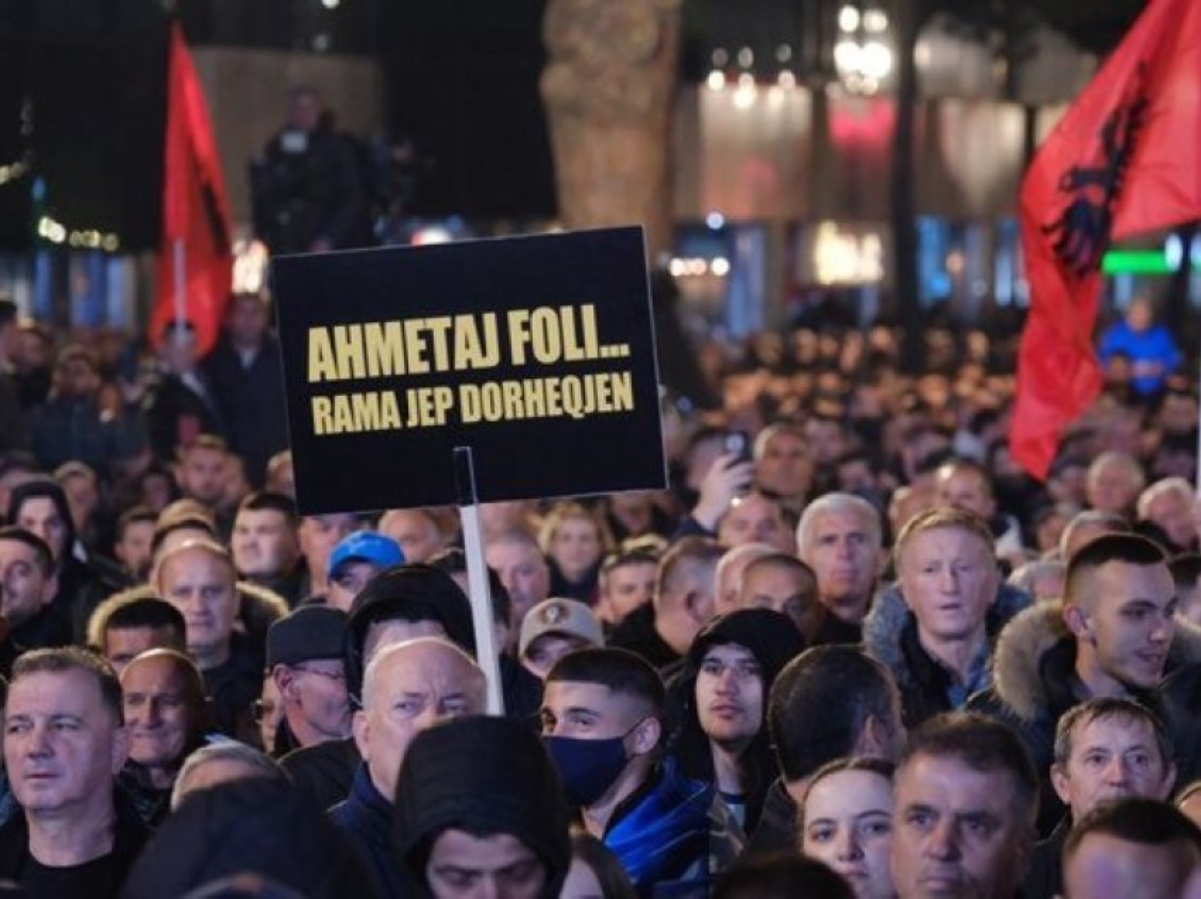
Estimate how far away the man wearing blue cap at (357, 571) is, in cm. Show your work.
Endpoints: (326, 602), (397, 542)
Physical size ≈ 29.9 cm
Apparent size = √((397 − 326)² + (602 − 542)²) = 93 px
Focal length ≈ 3630 px
Distance from the camera = focal length × physical size / apparent size = 3630 × 29.9 / 93 = 1167.1 cm
